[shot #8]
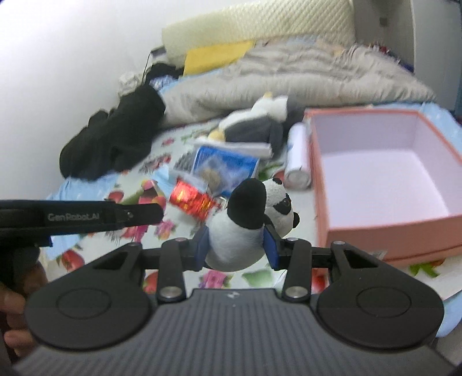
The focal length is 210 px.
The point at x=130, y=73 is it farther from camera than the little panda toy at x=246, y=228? Yes
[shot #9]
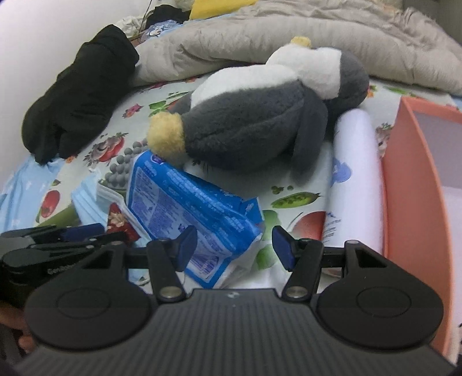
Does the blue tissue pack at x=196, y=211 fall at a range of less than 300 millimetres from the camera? Yes
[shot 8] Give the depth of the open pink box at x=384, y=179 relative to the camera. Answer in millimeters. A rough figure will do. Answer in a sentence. The photo places the open pink box at x=384, y=179 at a depth of 401 millimetres.
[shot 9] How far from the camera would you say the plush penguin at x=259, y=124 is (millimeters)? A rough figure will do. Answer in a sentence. The photo places the plush penguin at x=259, y=124 at a depth of 184 millimetres.
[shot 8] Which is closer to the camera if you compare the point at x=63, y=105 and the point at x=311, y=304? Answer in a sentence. Of the point at x=63, y=105 and the point at x=311, y=304, the camera is closer to the point at x=311, y=304.
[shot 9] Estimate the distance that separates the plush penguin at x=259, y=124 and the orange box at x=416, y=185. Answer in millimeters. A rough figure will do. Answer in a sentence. Measured point to point, the plush penguin at x=259, y=124 and the orange box at x=416, y=185 are 141 millimetres apart.
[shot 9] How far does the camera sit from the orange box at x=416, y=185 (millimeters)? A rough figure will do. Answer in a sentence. From where the picture was taken, the orange box at x=416, y=185 is about 117 millimetres away.
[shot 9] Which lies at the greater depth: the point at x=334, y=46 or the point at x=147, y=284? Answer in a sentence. Comparing the point at x=334, y=46 with the point at x=147, y=284, the object at greater depth is the point at x=334, y=46.
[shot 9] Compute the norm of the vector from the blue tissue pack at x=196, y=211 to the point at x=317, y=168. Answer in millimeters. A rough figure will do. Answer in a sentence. The straight-line distance between the blue tissue pack at x=196, y=211 and the point at x=317, y=168 is 166 millimetres.
